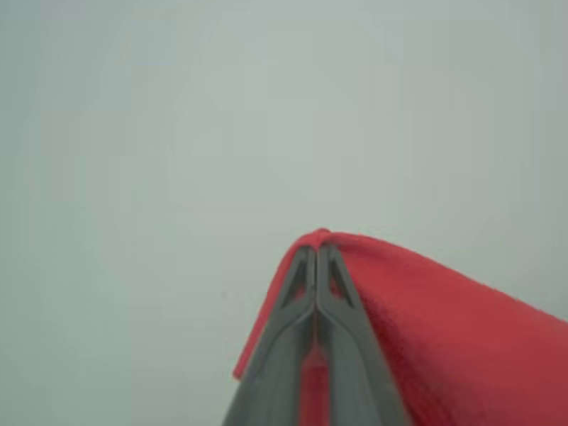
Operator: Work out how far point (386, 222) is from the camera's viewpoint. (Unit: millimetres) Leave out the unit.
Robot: 495
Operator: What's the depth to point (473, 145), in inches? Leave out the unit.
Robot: 20.8
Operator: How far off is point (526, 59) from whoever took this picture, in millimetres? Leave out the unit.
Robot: 540
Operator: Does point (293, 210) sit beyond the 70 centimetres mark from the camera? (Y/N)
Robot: N
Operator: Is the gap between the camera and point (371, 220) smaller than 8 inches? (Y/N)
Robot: N
